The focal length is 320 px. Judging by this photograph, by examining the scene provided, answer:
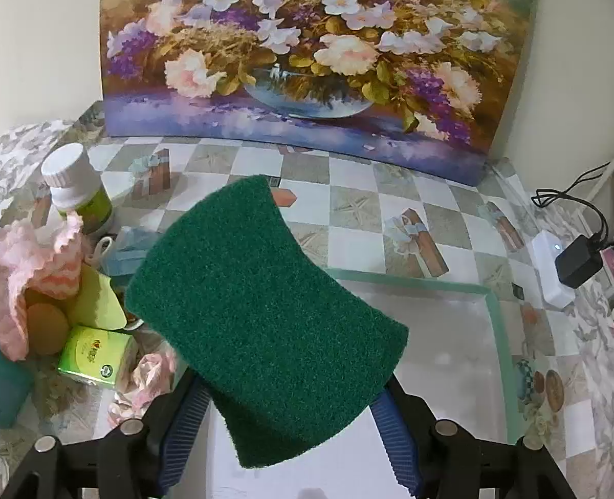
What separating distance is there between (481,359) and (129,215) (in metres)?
0.408

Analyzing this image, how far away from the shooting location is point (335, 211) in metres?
0.355

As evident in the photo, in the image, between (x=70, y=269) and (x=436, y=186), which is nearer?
(x=70, y=269)

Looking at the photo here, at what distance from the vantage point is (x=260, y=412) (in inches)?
3.42

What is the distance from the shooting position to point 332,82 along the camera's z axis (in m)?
0.368

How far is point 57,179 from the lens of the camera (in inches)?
8.51

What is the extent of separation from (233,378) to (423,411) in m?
0.058

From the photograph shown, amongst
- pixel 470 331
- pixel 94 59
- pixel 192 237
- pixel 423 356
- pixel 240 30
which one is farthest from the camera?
pixel 94 59

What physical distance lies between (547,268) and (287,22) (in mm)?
470

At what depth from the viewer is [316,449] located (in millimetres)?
203

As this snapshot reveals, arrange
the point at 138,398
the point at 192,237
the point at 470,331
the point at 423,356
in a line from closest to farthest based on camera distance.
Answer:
the point at 192,237, the point at 138,398, the point at 423,356, the point at 470,331

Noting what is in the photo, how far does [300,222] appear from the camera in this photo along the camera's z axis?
338mm

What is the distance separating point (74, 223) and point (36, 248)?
0.044 metres

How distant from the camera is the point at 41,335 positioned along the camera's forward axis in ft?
0.632

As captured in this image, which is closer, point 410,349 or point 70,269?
point 70,269

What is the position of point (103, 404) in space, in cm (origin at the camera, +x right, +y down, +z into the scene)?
(-16.7, 12.4, 19.5)

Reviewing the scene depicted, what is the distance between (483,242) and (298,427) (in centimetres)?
37.1

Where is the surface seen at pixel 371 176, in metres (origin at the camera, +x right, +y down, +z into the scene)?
(0.086, -0.098, 0.407)

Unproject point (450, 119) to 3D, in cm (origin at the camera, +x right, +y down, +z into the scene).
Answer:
(20.3, -18.7, 38.5)

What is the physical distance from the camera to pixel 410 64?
1.127ft

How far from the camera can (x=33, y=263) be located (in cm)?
17.6

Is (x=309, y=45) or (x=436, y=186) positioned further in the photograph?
(x=436, y=186)
